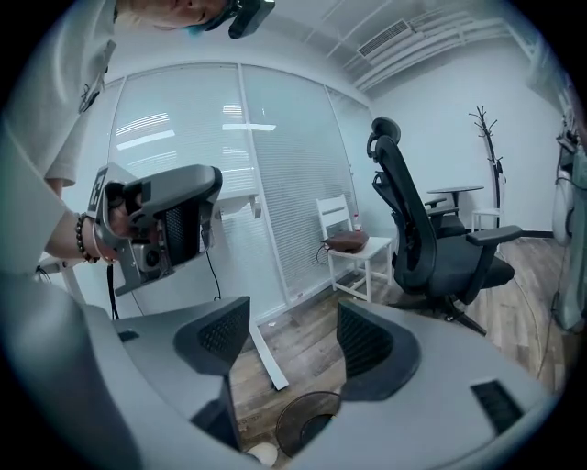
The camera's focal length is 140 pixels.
> Estimate depth: the point at (236, 167). No need to be exact.
Maybe 35in.
> How much deeper does the point at (289, 206) sit in the image than the point at (199, 184)? No need to be exact.
The gap is 40in.
> what depth is the point at (277, 214) at
No need to be exact.
Depth: 42in.
